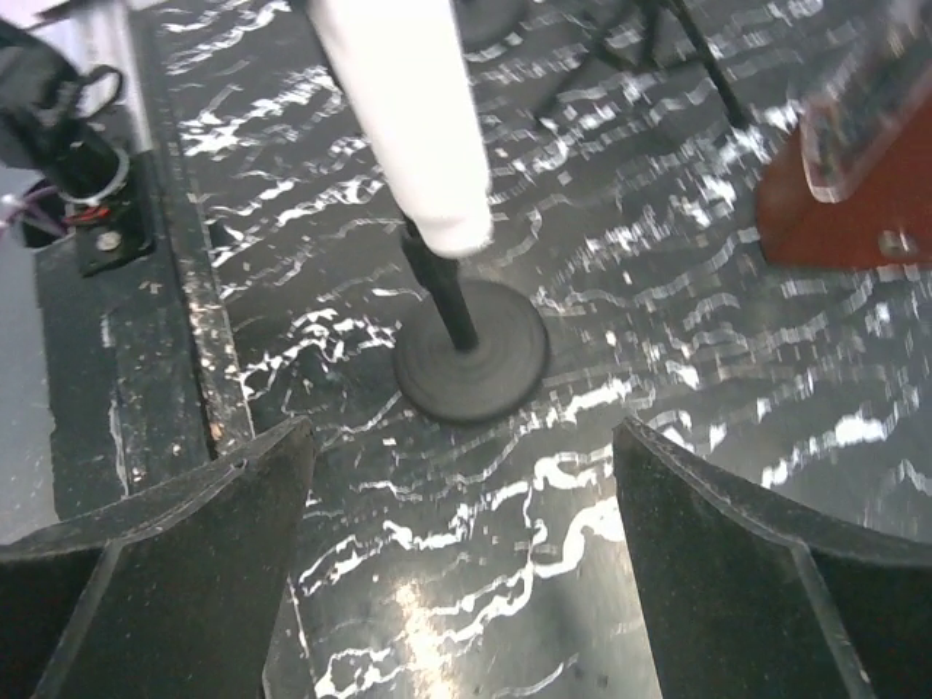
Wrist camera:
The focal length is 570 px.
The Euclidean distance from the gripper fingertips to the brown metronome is 0.306 m.
